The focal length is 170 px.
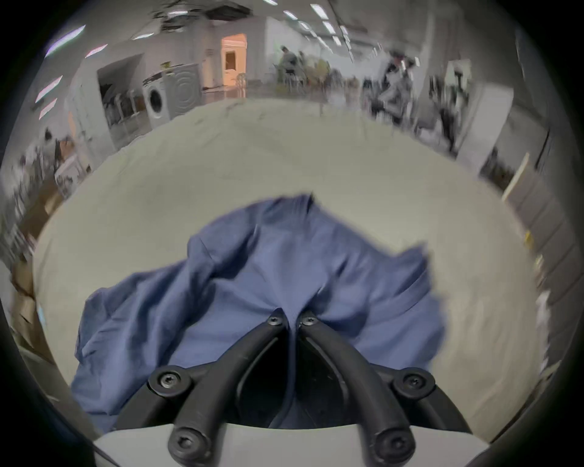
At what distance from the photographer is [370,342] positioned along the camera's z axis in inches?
4.67

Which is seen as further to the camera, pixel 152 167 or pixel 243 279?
pixel 152 167

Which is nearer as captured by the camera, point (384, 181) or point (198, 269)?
point (198, 269)

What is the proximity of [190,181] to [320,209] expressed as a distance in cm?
20.7

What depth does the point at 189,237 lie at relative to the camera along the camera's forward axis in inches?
7.01

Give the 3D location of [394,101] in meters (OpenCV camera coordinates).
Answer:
(2.187, -2.842, 2.546)

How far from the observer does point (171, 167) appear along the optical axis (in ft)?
0.869

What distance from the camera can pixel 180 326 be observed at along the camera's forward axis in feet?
0.359

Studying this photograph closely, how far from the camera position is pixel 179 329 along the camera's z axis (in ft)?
0.356

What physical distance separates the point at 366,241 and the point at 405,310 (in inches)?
3.29

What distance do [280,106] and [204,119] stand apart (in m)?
0.293

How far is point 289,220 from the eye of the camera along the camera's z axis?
0.182 metres

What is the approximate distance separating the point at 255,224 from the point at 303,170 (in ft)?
0.471

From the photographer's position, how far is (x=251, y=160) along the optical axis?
0.912 ft

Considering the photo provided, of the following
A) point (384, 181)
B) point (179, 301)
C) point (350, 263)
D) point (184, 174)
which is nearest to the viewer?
point (179, 301)

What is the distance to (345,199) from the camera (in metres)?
0.234

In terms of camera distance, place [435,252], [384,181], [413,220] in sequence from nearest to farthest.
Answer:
[435,252], [413,220], [384,181]

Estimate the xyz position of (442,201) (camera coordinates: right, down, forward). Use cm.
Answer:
(32.2, -7.1, 27.7)

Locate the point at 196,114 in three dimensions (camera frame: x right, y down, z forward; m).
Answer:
(-0.379, -0.474, 0.510)

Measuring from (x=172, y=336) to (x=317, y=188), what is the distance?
0.795 feet

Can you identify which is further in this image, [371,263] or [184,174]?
[184,174]

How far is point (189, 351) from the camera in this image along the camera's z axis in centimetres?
10.0
